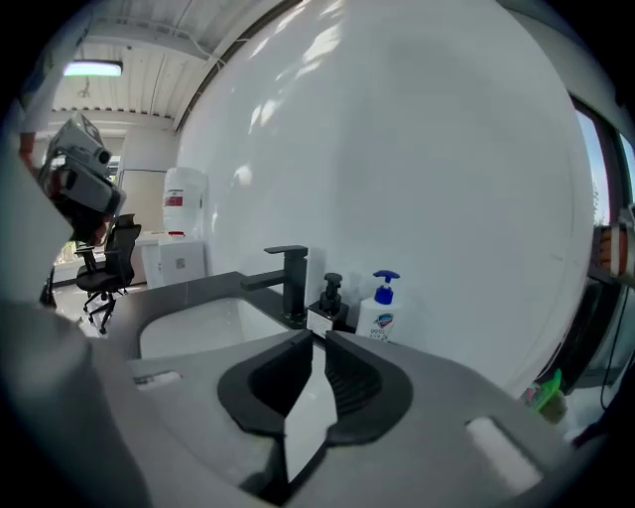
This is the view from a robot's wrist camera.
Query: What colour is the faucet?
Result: Black
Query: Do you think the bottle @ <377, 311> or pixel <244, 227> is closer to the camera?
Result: Of the bottle @ <377, 311> and pixel <244, 227>, the lower depth value goes to the bottle @ <377, 311>.
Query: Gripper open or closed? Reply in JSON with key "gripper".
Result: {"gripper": "slightly open"}
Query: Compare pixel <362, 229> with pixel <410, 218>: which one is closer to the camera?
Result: Comparing pixel <362, 229> and pixel <410, 218>, the smaller distance from the camera belongs to pixel <410, 218>.
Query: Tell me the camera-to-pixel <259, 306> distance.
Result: In camera coordinates, pixel <259, 306> has a depth of 40 centimetres.
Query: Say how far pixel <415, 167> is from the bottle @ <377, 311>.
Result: As the crow flies, pixel <415, 167> to the bottle @ <377, 311> is 28 centimetres.
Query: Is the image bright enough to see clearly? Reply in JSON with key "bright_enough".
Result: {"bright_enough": true}
